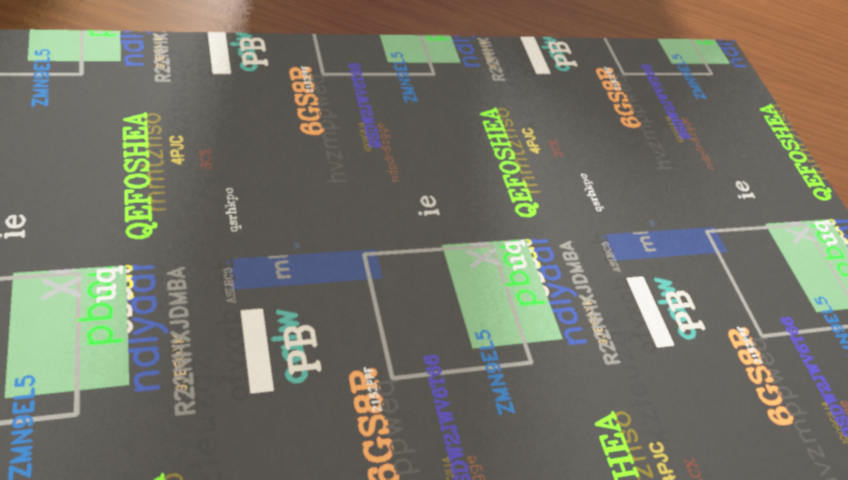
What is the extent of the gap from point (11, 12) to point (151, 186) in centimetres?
9.6

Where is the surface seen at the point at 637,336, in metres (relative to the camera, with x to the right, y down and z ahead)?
(0.050, 0.023, 0.192)

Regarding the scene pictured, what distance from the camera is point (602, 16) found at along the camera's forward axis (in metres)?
0.30

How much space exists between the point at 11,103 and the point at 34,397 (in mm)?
79

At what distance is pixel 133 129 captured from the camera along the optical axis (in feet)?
0.65

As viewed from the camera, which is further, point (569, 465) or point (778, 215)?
point (778, 215)

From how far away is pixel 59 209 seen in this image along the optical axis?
18.1 centimetres

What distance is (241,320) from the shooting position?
173mm

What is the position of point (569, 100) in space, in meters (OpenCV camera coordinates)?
(0.042, -0.041, 0.239)

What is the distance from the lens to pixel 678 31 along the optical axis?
30.7 centimetres

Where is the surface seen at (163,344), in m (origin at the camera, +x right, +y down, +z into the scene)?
(-0.053, 0.021, 0.166)

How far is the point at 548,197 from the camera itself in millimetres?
214

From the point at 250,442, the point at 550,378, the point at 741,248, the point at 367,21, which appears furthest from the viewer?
the point at 367,21

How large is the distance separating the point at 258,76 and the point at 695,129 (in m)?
0.13

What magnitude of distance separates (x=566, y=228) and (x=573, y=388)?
4.6 cm

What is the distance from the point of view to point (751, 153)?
0.24 meters

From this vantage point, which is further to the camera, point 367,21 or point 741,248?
point 367,21

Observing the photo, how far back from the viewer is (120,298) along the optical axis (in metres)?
0.17

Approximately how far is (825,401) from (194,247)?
0.15m

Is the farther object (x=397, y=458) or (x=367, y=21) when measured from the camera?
(x=367, y=21)

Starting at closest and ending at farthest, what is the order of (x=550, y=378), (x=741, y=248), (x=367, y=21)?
(x=550, y=378)
(x=741, y=248)
(x=367, y=21)

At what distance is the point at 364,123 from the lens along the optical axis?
216mm
